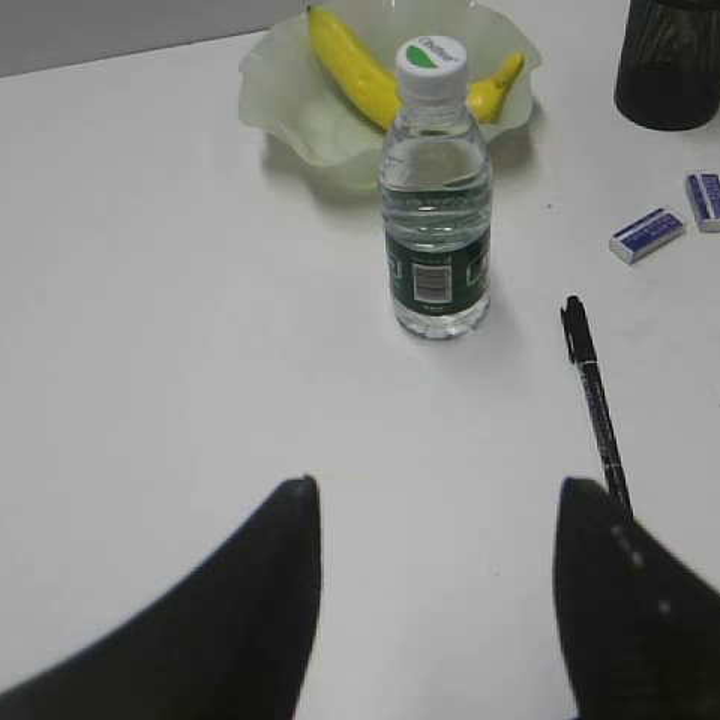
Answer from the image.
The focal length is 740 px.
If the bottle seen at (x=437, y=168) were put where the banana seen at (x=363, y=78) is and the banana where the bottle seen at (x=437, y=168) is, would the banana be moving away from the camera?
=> no
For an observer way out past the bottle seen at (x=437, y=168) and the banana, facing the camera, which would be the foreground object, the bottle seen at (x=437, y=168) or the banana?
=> the banana
